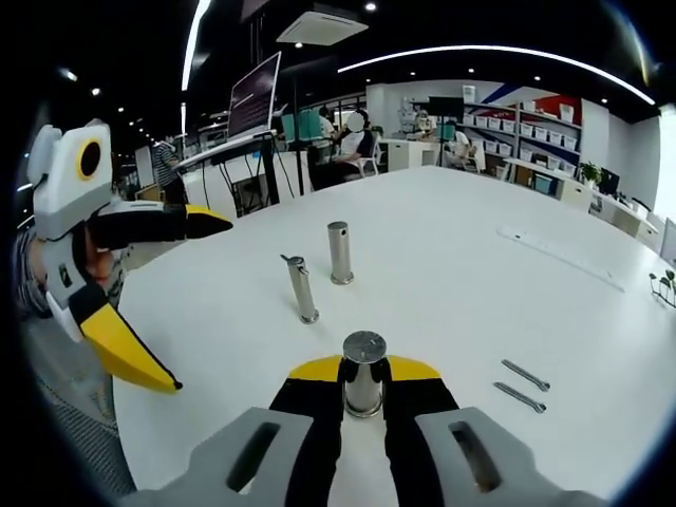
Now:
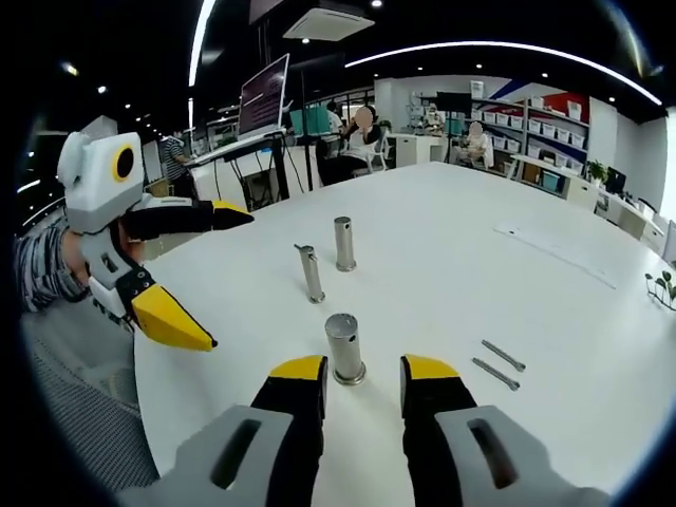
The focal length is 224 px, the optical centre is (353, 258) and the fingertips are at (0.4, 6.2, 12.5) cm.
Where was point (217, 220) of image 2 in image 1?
[191, 226]
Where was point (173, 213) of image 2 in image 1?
[143, 219]
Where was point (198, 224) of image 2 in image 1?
[169, 231]
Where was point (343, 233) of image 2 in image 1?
[339, 241]
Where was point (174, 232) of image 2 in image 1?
[143, 241]
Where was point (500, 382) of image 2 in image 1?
[524, 405]
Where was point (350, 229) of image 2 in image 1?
[346, 236]
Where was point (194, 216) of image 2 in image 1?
[166, 221]
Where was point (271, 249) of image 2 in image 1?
[258, 259]
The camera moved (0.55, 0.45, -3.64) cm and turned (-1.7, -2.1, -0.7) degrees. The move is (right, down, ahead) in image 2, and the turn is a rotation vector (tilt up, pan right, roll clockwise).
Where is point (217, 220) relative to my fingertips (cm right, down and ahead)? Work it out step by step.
Match in image 1: (191, 226)
Lens distortion: too large to triangulate
Depth by eye ≈ 18.4 cm
Right of the camera ≈ -13.0 cm
Down from the camera ≈ -3.7 cm
Offset = (right, down, depth) - fingertips = (-13.0, -3.7, 18.4) - (0.4, 6.2, 12.5) = (-13.4, -9.9, 5.9) cm
If I closed now, would that point be between the fingertips? no
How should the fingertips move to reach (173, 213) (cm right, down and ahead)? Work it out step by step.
Match in image 1: (143, 219)
Lens distortion: too large to triangulate
Depth by eye ≈ 15.3 cm
Right of the camera ≈ -16.4 cm
Down from the camera ≈ -4.1 cm
Offset = (right, down, depth) - fingertips = (-16.4, -4.1, 15.3) - (0.4, 6.2, 12.5) = (-16.8, -10.3, 2.8) cm
If I closed now, would that point be between the fingertips? no
